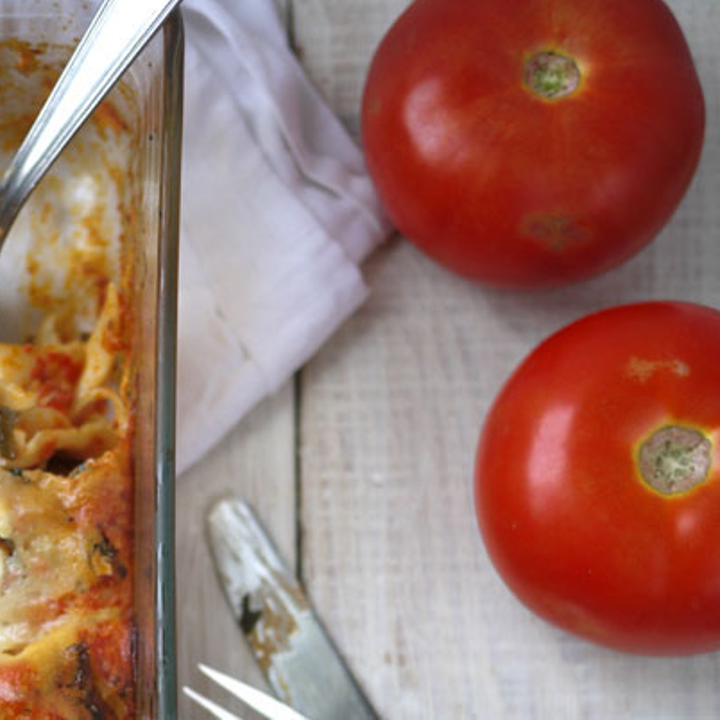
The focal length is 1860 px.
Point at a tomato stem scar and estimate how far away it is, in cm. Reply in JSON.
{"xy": [674, 459], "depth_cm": 40.4}
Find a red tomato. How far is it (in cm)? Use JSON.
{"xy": [534, 119], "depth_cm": 42.0}
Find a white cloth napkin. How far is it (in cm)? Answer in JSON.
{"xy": [258, 212], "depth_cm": 46.7}
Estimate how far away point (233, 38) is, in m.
0.46
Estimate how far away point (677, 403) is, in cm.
40.3
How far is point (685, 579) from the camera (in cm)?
40.3
